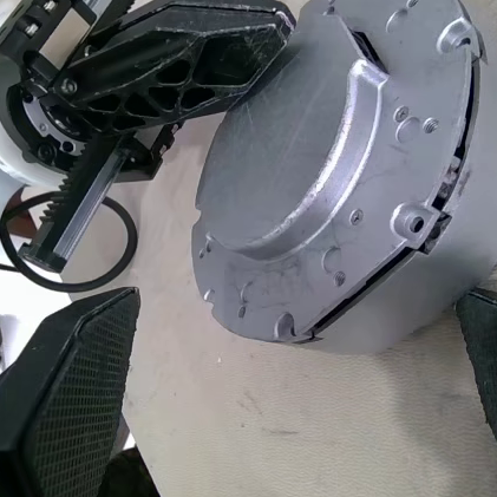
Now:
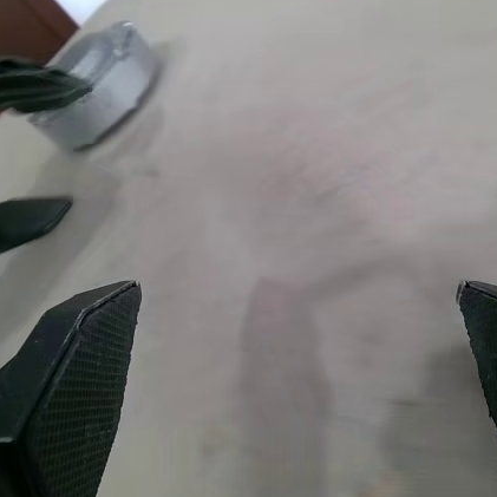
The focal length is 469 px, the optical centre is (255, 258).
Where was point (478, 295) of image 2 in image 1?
on the gripper
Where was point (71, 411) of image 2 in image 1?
on the gripper
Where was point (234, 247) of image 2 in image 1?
hidden
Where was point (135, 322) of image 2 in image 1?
on the gripper
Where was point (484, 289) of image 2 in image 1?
on the gripper
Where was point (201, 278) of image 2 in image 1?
hidden
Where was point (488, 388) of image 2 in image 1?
on the gripper
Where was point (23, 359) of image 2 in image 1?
on the gripper
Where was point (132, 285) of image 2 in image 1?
on the gripper
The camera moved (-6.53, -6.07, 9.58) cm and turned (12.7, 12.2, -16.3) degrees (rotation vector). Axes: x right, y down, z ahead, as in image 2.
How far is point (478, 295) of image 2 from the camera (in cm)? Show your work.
Match in image 1: it moves with the camera, so can't triangulate
Depth: about 9.2 cm
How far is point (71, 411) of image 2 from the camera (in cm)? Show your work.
Match in image 1: it moves with the camera, so can't triangulate
Depth: about 6.6 cm
